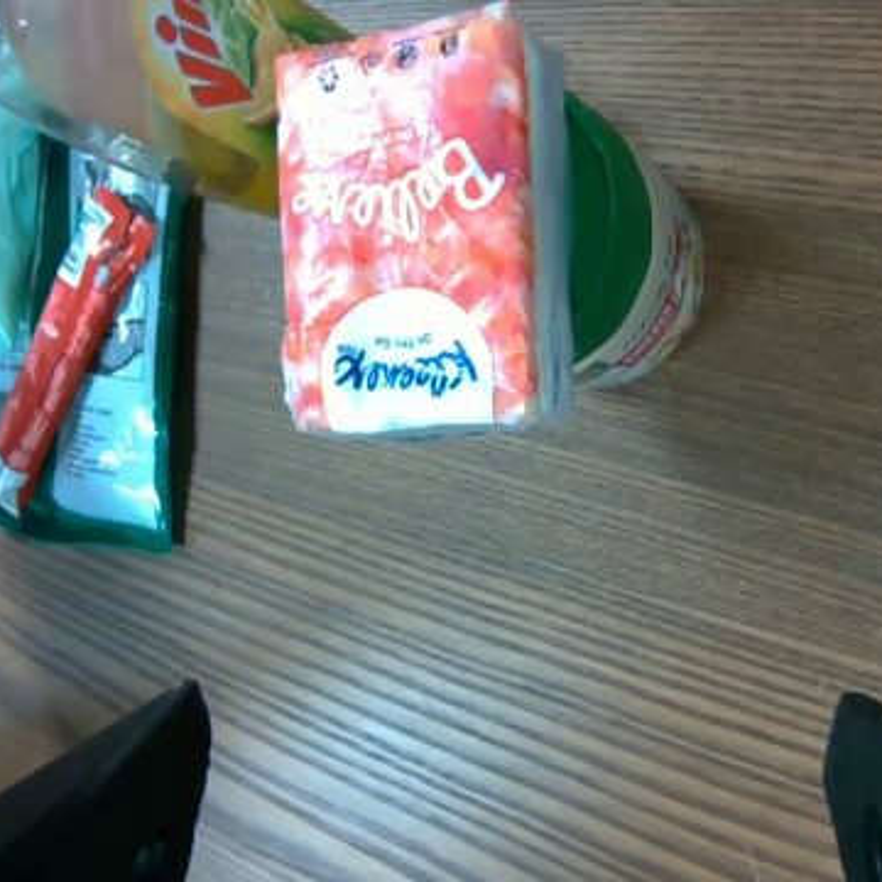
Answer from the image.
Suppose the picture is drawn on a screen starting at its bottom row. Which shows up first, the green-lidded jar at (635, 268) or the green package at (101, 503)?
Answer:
the green package
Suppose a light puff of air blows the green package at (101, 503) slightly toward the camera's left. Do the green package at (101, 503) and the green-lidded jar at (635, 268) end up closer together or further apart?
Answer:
further apart
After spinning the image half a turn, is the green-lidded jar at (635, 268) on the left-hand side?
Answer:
yes
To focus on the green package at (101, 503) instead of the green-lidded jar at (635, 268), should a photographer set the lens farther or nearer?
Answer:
farther
